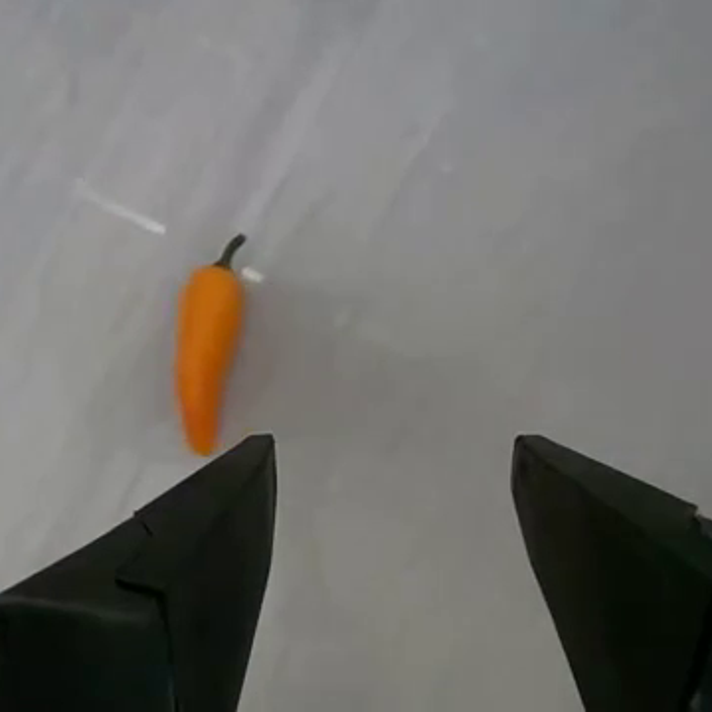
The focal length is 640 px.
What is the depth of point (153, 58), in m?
0.185
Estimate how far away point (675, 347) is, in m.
0.206
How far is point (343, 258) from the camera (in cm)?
19.4
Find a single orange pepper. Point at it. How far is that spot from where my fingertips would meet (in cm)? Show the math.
Where the fingertips would meet: at (400, 475), depth ≈ 11.0 cm
Single orange pepper: at (206, 355), depth ≈ 18.2 cm
Forward = object depth - fingertip depth = 18.2 - 11.0 = 7.2 cm
Right of the fingertips ≈ -4.8 cm
Down from the fingertips ≈ -2.1 cm
Distance = sqrt(forward^2 + right^2 + down^2) = sqrt(7.2^2 + (-4.8)^2 + (-2.1)^2) = 8.9 cm
